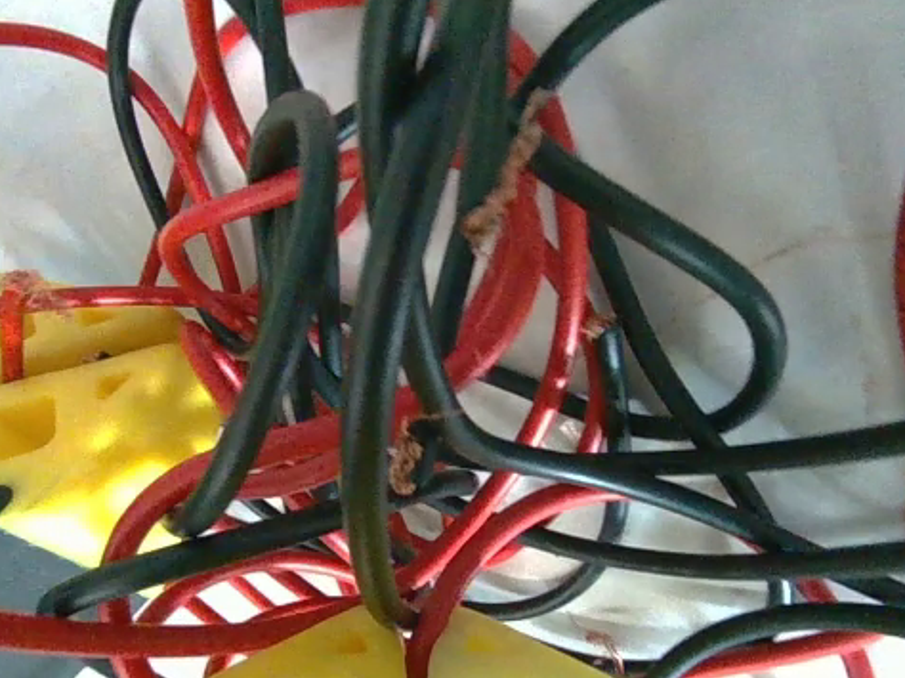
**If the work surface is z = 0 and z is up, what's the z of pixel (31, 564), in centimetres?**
~5 centimetres

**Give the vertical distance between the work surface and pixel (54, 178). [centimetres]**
~0 centimetres

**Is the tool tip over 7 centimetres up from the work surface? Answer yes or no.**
no

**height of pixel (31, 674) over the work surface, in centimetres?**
~6 centimetres

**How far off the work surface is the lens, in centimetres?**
~9 centimetres

